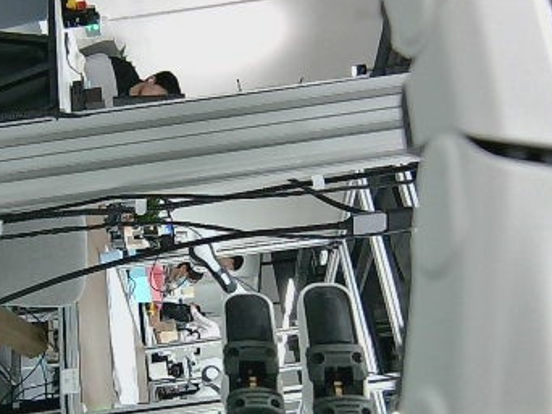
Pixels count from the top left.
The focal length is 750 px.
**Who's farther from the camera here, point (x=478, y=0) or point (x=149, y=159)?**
point (x=149, y=159)

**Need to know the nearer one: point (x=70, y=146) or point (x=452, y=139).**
point (x=452, y=139)

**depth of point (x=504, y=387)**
8.3 centimetres

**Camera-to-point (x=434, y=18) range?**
10.4 centimetres

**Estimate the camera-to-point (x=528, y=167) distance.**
9.0 centimetres

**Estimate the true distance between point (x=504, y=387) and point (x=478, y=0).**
4.9 centimetres

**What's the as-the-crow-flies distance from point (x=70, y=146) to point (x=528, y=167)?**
47.2 centimetres

